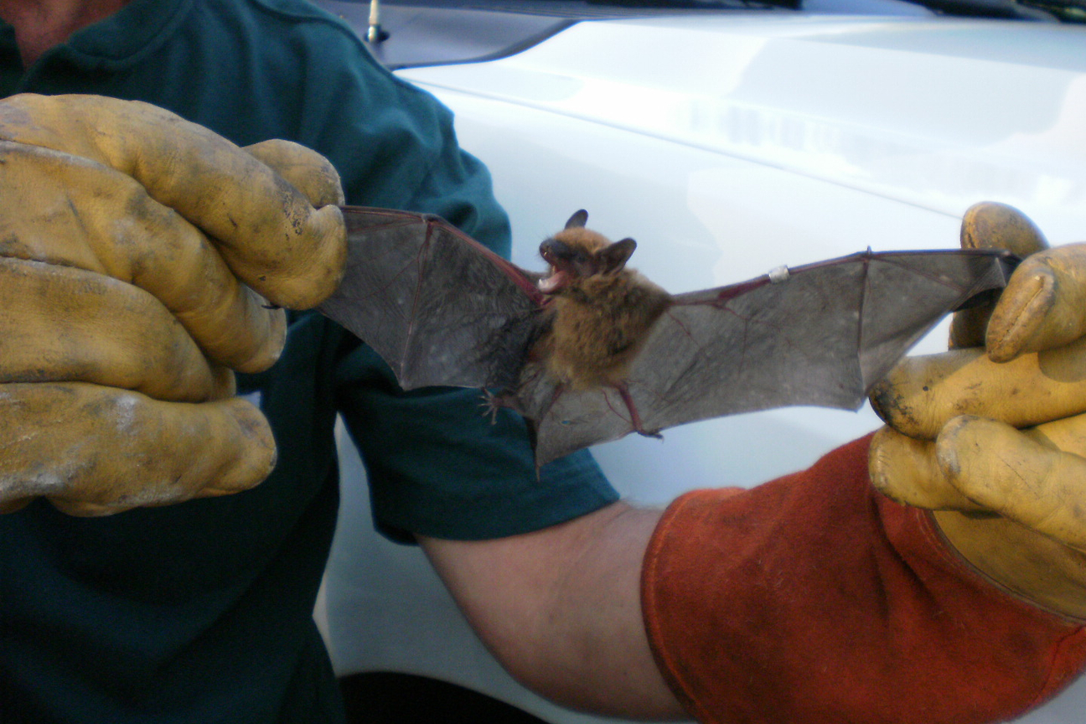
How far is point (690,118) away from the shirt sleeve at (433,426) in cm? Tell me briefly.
The Euclidean distance from point (690,118) to the shirt sleeve at (433,426) measures 19.2 centimetres.

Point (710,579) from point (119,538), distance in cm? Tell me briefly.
A straight line from point (710,579) to point (119,538) would be 25.9 centimetres long.

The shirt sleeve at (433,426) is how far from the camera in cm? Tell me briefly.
The shirt sleeve at (433,426) is at a depth of 60.6 centimetres.

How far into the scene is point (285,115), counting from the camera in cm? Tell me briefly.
The distance from the camera to point (285,115) is 63.7 centimetres.

